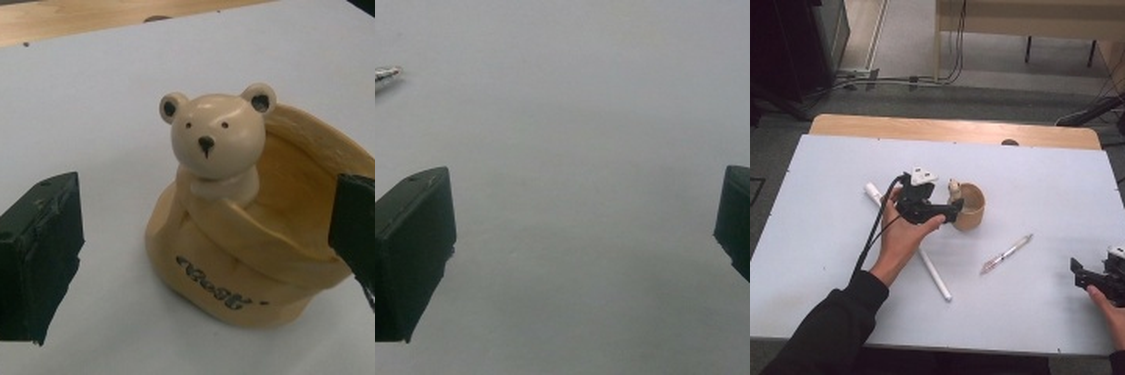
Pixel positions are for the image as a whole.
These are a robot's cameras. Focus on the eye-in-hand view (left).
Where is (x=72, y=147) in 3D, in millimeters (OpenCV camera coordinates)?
(-72, -25, 210)

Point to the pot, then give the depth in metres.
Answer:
(246, 258), 0.115 metres

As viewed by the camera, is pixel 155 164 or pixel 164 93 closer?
pixel 155 164

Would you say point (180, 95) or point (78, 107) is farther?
point (78, 107)

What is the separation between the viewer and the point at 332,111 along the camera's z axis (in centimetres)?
29.1

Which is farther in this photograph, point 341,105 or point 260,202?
point 341,105

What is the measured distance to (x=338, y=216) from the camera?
9.6 centimetres

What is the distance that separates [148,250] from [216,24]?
0.887 feet

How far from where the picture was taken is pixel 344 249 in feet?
0.307

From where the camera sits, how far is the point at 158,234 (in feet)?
0.482

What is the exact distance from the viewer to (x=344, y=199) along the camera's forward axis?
0.306 feet

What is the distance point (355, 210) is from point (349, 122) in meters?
0.225

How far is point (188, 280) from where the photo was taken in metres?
0.146

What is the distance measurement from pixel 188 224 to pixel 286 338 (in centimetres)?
8.5

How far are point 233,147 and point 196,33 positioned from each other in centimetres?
26.8

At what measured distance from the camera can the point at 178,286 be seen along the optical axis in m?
0.155

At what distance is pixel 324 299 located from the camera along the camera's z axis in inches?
7.17

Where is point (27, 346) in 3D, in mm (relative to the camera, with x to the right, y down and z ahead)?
(-68, 67, 140)
